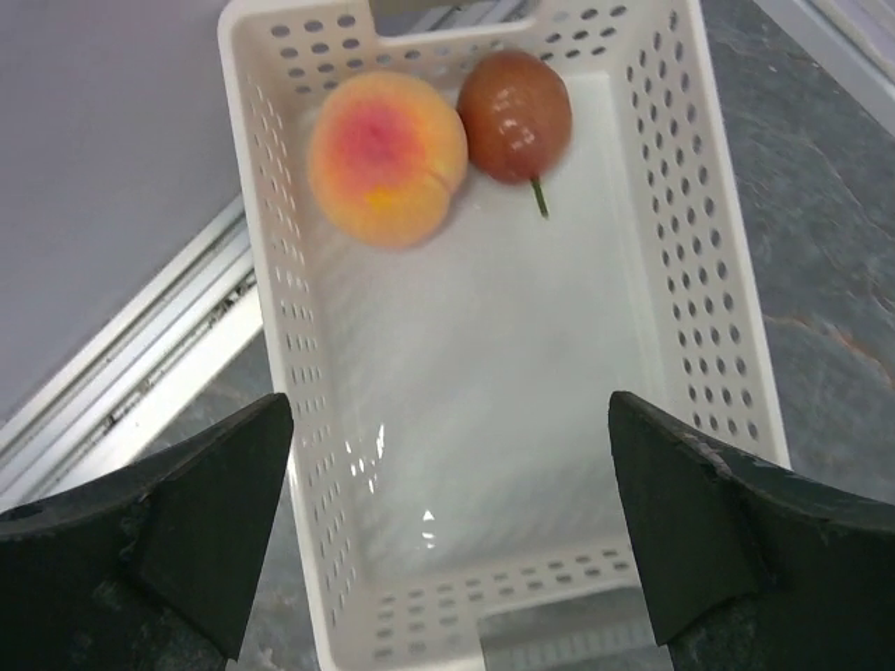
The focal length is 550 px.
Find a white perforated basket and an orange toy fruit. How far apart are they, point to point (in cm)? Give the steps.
White perforated basket: pixel (449, 369), depth ≈ 30.2 cm
Orange toy fruit: pixel (386, 153), depth ≈ 23.4 cm
Gap in the image plane ≈ 10.1 cm
Depth gap = 30.2 - 23.4 = 6.8 cm
Total distance = √(gap in the image plane² + depth gap²) = √(10.1² + 6.8²) = 12.2 cm
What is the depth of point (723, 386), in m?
0.259
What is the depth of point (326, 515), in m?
0.248
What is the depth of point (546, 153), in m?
0.268
